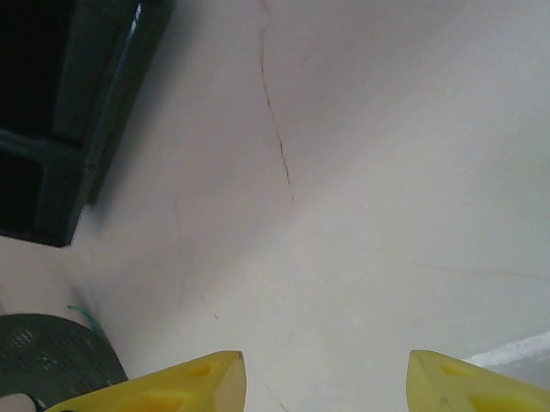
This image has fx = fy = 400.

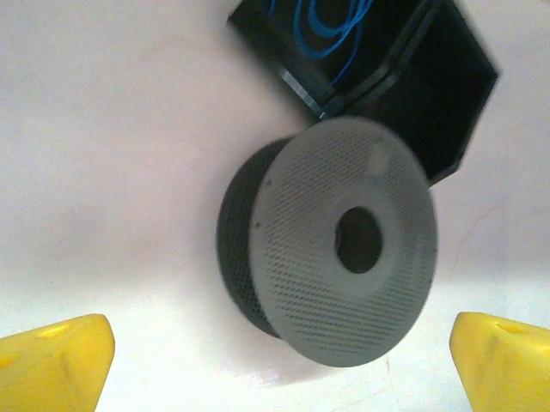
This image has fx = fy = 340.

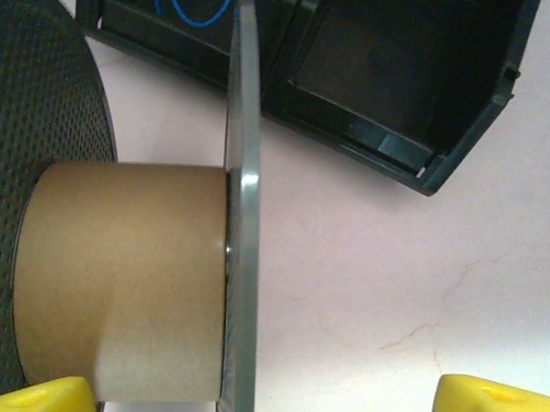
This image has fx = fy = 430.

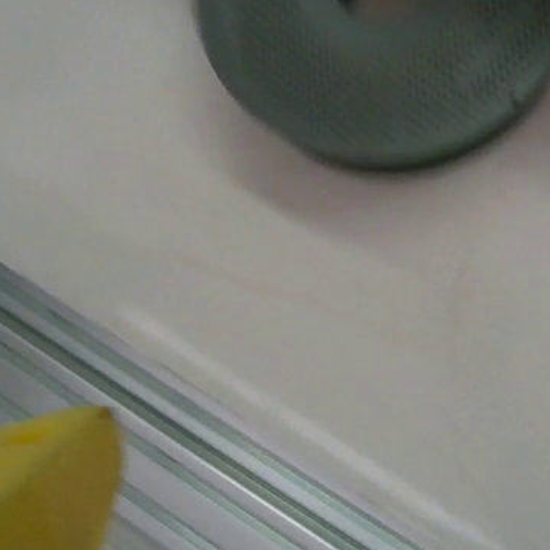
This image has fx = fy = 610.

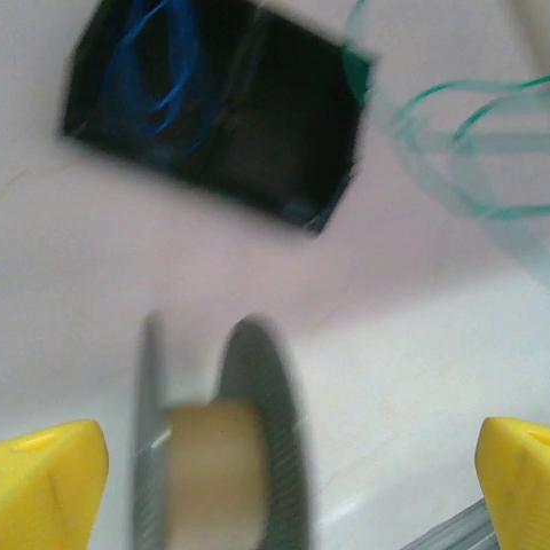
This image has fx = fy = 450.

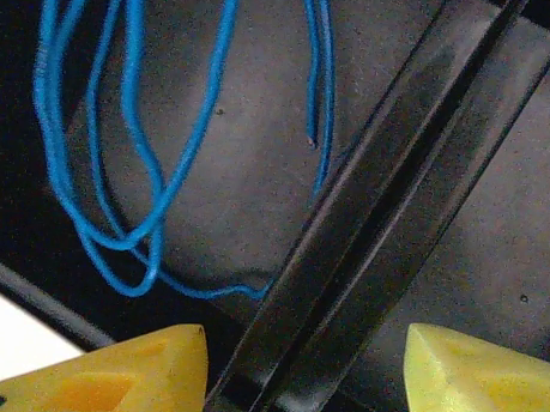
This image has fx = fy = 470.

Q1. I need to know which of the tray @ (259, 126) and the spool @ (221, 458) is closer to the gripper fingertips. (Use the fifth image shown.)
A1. spool

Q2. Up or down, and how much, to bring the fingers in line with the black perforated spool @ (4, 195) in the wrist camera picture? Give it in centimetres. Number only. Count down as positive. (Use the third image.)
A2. -3

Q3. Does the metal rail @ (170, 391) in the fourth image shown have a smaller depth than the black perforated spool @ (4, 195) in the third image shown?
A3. No.

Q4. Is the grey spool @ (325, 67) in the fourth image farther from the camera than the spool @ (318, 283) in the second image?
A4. Yes.

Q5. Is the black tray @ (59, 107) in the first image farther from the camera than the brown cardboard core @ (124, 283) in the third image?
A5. Yes.

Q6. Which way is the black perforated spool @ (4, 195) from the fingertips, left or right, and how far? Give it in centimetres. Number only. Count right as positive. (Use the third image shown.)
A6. -7

